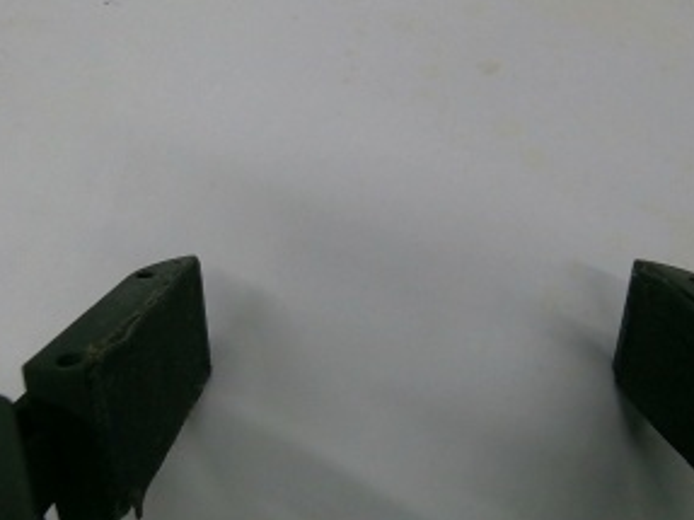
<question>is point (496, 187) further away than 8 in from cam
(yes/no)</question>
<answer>no</answer>
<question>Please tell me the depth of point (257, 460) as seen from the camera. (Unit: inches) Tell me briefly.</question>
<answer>The camera sees point (257, 460) at a depth of 4 in.</answer>
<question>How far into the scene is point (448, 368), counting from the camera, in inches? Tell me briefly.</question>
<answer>The z-distance from the camera to point (448, 368) is 4 in.</answer>
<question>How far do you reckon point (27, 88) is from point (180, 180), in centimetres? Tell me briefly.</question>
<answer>Measured point to point, point (27, 88) and point (180, 180) are 5 cm apart.</answer>
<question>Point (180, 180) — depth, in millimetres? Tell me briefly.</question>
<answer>The camera sees point (180, 180) at a depth of 134 mm.</answer>
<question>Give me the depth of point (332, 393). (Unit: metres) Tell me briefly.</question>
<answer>Point (332, 393) sits 0.11 m from the camera.</answer>
